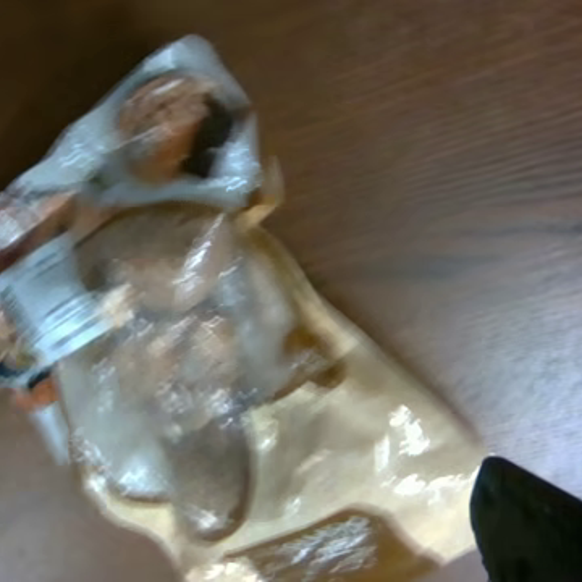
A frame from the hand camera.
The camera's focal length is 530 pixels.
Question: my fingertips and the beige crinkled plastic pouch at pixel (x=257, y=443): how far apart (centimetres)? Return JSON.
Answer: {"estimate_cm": 9.9}

